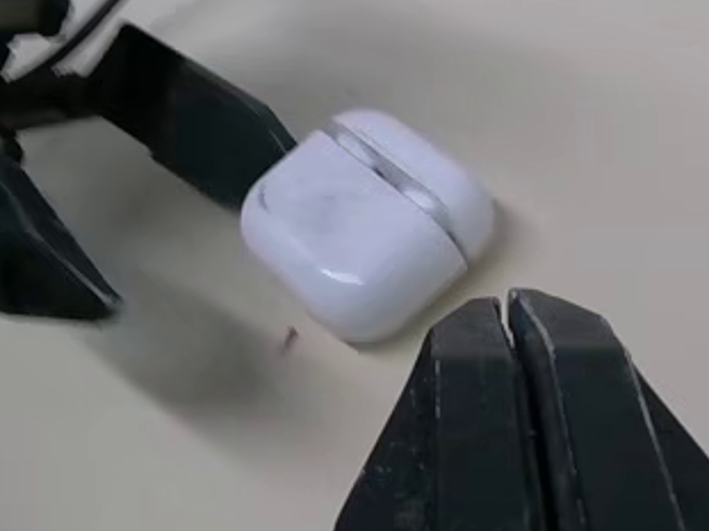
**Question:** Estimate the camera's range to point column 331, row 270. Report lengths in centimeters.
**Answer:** Close to 18.3 cm.

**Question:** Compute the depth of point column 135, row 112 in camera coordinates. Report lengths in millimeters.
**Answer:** I'd say 236 mm.

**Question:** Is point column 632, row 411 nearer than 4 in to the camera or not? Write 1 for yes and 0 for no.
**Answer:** 1

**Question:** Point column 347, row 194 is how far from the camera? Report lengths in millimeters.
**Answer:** About 192 mm from the camera.

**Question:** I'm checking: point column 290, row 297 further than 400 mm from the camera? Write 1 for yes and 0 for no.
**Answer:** 0

